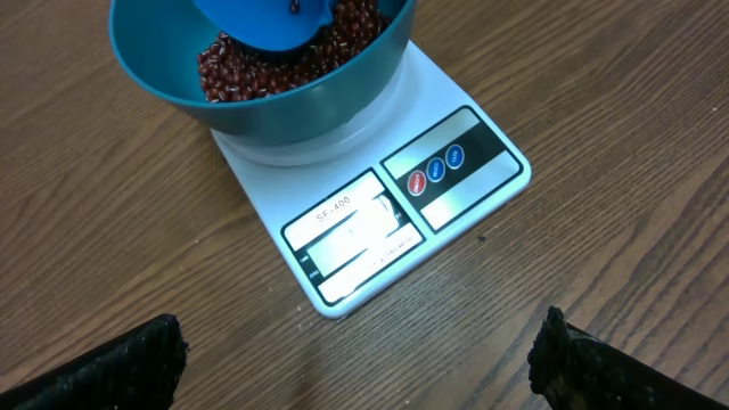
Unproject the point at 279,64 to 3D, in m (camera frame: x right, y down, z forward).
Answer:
(-0.053, -0.088, 0.229)

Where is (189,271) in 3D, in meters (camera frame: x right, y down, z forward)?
(-0.116, 0.043, 0.244)

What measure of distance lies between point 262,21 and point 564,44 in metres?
0.21

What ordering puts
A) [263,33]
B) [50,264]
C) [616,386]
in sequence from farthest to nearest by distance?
1. [50,264]
2. [263,33]
3. [616,386]

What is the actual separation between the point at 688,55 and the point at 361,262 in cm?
26.2

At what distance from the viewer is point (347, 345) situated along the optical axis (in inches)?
8.35

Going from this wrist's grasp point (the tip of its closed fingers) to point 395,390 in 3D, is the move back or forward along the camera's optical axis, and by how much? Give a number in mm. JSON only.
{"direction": "forward", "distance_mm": 105}

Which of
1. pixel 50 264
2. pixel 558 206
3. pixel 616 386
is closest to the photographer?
pixel 616 386

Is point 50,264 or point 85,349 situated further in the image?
point 50,264

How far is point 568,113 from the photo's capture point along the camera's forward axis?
0.25 m

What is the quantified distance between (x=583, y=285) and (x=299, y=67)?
208 millimetres

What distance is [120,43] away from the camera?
0.19 metres

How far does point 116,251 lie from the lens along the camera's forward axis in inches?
10.16

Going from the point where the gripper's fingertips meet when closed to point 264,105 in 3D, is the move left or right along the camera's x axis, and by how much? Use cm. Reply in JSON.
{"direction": "left", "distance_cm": 4.2}

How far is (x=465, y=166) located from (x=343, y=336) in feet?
0.41

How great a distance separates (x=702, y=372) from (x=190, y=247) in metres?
0.30

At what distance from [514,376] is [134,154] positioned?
12.04 inches

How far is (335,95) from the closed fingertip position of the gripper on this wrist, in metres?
0.11

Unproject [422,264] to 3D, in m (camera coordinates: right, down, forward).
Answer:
(0.034, 0.035, 0.223)

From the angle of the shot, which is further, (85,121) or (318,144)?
(85,121)

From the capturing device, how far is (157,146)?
288mm

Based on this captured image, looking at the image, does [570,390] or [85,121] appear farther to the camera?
[85,121]

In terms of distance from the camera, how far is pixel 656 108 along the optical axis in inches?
9.37

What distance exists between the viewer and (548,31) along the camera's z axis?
0.898 ft

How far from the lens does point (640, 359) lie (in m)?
0.19

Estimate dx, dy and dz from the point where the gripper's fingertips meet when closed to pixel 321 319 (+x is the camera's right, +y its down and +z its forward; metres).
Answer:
(-0.025, 0.034, 0.124)

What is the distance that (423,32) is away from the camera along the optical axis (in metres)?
0.29
